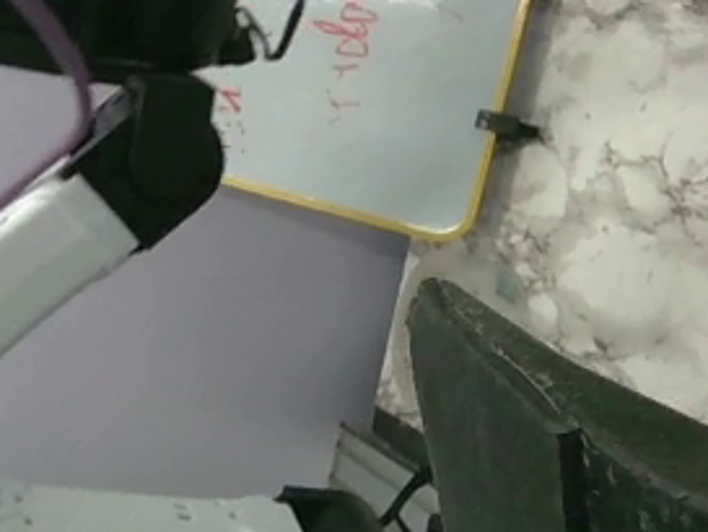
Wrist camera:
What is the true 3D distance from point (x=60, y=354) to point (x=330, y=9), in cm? about 35.5cm
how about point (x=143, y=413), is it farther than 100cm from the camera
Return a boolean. false
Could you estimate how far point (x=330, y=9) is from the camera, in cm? about 75.1cm
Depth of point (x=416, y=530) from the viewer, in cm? about 75.7cm
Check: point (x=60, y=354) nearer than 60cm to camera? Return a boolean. false
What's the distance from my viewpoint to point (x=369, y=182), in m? about 0.752m
